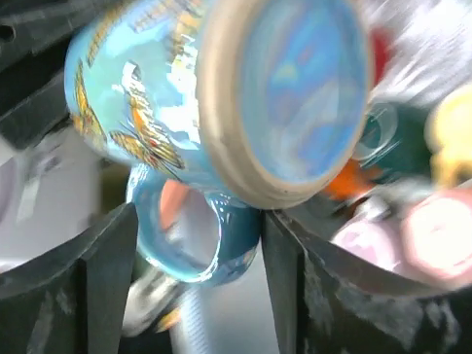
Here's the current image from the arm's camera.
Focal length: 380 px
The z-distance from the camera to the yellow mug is 281 mm.
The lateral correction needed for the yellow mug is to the right.
